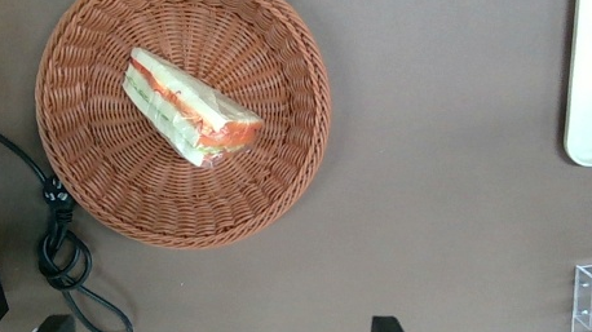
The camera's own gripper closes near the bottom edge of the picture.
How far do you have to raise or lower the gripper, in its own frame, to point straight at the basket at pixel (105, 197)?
4.4 centimetres down
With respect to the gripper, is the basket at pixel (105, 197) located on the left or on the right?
left
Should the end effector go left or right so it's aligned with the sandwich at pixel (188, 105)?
left
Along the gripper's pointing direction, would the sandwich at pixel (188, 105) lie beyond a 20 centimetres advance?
yes
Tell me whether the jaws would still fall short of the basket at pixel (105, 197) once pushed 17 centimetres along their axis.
yes
